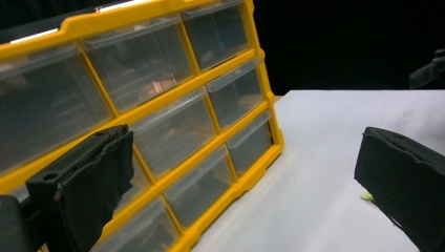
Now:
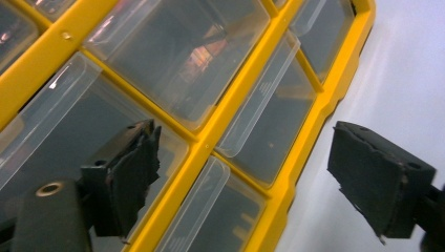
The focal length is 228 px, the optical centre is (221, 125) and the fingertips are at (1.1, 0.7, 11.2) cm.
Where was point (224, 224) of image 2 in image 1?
[149, 245]
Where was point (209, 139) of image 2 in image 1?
[161, 186]
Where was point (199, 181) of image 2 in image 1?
[147, 207]
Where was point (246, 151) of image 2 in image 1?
[178, 200]
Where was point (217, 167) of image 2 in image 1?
[159, 203]
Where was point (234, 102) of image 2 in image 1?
[181, 171]
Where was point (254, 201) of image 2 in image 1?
[172, 234]
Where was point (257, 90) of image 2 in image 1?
[196, 170]
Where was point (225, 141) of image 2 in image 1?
[169, 190]
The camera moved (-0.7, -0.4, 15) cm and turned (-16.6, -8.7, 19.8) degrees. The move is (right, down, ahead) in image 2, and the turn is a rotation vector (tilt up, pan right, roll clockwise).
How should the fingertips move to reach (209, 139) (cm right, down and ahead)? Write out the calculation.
Match in image 1: (161, 186)
Lens distortion: small
Corrected for the turn = (161, 186) rotated by (16.6, 8.7, -19.8) degrees = (210, 129)
Disparity in y = 129 − 139 = -10 px
Pixels from centre = 129 − 125 = 4 px
Depth = (focal length × move down − pixels from centre × move ahead) / disparity = (228 × (-0.4) − 4 × 15) / (-10) = (-91.2 − 60) / (-10) = -151.2 / (-10) = 15.1 cm
Right of the camera = (x − centre x) × depth / focal length = (209 − 221) × 15.1 / 228 = -0.8 cm
Down from the camera = (y − centre y) × depth / focal length = (139 − 125) × 15.1 / 228 = 0.9 cm
Offset = (right, down, depth) − fingertips = (-0.8, 0.9, 15.1) − (1.1, 0.7, 11.2) = (-1.9, 0.2, 3.9) cm
Would closing now pinch that exact spot? no
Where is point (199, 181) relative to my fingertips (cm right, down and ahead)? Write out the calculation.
Match in image 1: (147, 207)
Lens distortion: small
Corrected for the turn = (147, 207) rotated by (16.6, 8.7, -19.8) degrees = (205, 150)
Disparity in y = 150 − 181 = -31 px
Pixels from centre = 150 − 125 = 25 px
Depth = (focal length × move down − pixels from centre × move ahead) / disparity = (228 × (-0.4) − 25 × 15) / (-31) = (-91.2 − 375) / (-31) = -466.2 / (-31) = 15.0 cm
Right of the camera = (x − centre x) × depth / focal length = (199 − 221) × 15.0 / 228 = -1.4 cm
Down from the camera = (y − centre y) × depth / focal length = (181 − 125) × 15.0 / 228 = 3.7 cm
Offset = (right, down, depth) − fingertips = (-1.4, 3.7, 15.0) − (1.1, 0.7, 11.2) = (-2.5, 3.0, 3.8) cm
Would closing now pinch that exact spot? no
